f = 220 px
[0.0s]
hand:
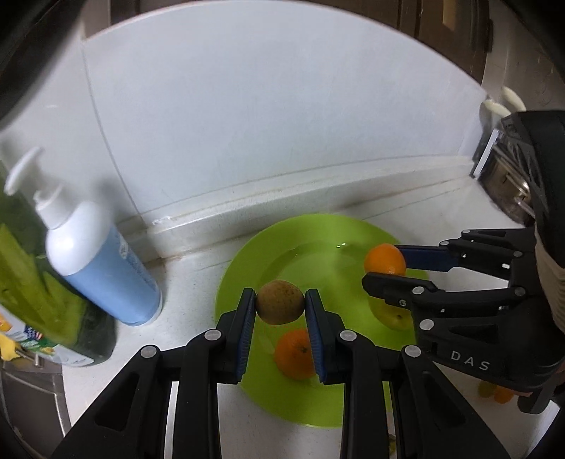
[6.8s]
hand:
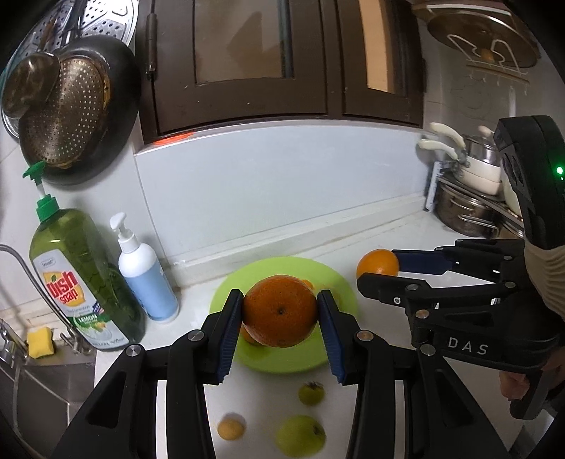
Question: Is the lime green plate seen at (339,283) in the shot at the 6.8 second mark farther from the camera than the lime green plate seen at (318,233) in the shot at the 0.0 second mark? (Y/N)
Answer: Y

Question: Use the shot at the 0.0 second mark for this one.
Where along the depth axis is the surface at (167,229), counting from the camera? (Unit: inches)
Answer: 8.1

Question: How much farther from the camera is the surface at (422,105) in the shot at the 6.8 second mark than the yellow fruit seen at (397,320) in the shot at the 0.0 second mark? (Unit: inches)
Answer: 12.9

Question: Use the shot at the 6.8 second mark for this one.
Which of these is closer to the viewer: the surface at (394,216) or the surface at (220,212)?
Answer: surface at (220,212)

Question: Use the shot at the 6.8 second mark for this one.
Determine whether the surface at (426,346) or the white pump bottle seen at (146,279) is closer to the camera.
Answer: surface at (426,346)

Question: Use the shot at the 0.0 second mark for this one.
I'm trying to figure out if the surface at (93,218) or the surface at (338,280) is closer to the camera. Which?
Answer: surface at (93,218)

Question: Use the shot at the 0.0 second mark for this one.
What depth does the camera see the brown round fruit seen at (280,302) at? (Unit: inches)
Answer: 4.3

